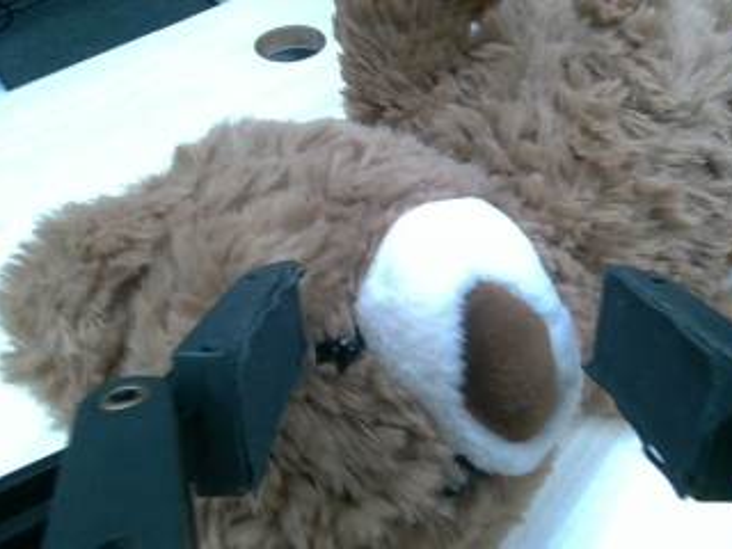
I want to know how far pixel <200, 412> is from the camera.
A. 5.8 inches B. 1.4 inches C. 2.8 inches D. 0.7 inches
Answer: C
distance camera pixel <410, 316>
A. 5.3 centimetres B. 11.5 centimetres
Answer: B
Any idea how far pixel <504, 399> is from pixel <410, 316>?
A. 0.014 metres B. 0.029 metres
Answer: B
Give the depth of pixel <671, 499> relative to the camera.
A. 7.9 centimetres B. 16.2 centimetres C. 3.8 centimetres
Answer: B
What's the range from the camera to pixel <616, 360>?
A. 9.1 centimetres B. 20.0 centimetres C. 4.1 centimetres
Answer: A
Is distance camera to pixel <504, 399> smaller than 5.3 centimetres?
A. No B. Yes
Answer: A
